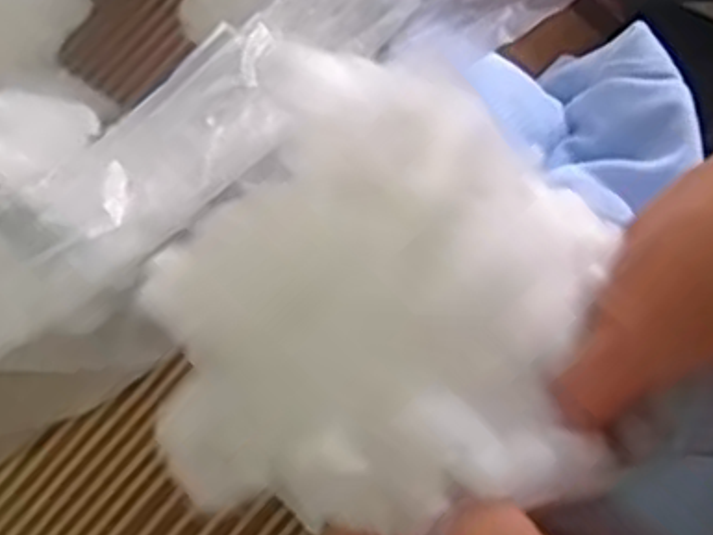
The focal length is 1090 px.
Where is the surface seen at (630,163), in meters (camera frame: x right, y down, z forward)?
(0.108, -0.041, 0.420)

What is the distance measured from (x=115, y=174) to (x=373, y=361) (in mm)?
108

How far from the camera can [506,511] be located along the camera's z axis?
249 mm

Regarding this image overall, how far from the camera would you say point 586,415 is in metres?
0.272

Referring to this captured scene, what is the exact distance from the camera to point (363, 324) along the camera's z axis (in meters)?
0.243

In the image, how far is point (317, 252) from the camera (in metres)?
0.244

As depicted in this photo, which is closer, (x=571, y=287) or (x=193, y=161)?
(x=571, y=287)

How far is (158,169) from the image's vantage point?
1.025 feet

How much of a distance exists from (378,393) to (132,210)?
10.0 cm

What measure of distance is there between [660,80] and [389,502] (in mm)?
251

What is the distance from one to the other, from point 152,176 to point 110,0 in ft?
0.785

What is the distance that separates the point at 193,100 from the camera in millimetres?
325

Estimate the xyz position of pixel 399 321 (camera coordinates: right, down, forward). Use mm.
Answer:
(10, 12, 244)

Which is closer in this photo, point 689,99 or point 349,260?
point 349,260

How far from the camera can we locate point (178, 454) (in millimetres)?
254

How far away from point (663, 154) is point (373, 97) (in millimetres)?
211

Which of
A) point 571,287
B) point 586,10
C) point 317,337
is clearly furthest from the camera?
point 586,10

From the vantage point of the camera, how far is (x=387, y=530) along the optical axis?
0.824ft

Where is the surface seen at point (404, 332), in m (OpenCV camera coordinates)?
(0.011, 0.014, 0.245)

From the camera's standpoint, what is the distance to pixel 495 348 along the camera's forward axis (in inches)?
10.11

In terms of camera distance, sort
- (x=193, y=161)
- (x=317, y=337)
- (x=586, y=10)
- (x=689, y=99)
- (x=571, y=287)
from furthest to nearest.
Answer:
(x=586, y=10) > (x=689, y=99) > (x=193, y=161) > (x=571, y=287) > (x=317, y=337)

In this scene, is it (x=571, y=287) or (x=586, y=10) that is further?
(x=586, y=10)

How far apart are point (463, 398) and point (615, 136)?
0.690 feet
